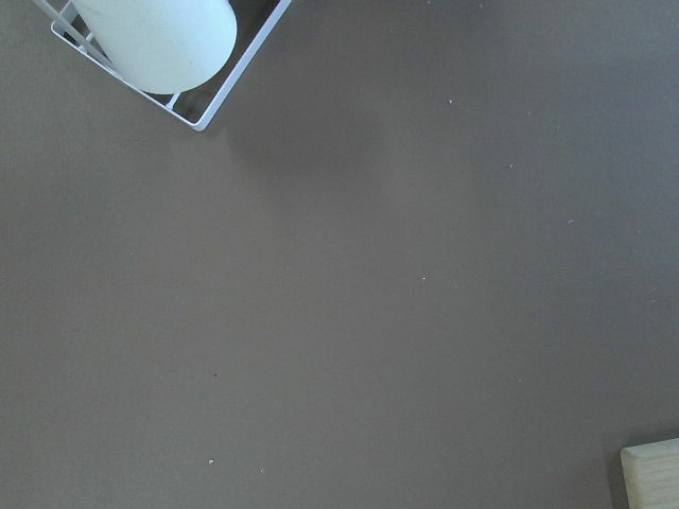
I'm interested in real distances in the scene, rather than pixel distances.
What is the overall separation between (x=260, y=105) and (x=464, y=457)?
0.977 ft

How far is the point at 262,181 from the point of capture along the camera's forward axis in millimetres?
364

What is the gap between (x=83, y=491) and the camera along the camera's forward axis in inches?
13.94

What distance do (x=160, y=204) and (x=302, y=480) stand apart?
8.91 inches

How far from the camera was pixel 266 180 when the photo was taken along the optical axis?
36.4cm

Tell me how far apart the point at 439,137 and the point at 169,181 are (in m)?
0.202

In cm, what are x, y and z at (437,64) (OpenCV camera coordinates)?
(7.3, -14.4, 36.8)

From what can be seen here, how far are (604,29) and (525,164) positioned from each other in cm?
12.0

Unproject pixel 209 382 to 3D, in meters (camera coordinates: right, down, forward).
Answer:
(-0.095, 0.091, 0.358)

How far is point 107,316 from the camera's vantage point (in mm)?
359

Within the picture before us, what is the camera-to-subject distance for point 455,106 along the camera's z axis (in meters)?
0.367

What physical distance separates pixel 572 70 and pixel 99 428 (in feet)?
1.433

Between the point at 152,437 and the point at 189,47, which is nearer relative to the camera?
the point at 189,47

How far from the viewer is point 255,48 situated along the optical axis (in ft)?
1.193

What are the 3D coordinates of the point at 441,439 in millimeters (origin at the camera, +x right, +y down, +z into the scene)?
(74, 132, 358)

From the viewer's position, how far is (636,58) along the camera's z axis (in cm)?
36.9

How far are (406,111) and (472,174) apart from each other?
2.65 inches

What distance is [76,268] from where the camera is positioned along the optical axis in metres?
0.360

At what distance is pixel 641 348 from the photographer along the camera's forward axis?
36.1 centimetres

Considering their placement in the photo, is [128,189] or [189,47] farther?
[128,189]

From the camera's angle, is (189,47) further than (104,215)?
No
